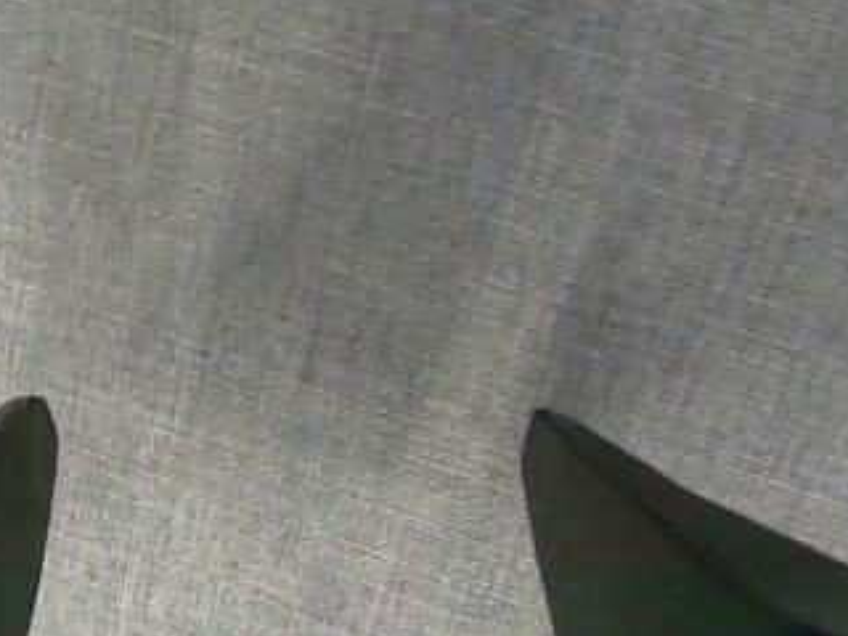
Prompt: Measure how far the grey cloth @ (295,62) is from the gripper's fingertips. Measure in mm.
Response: 52 mm

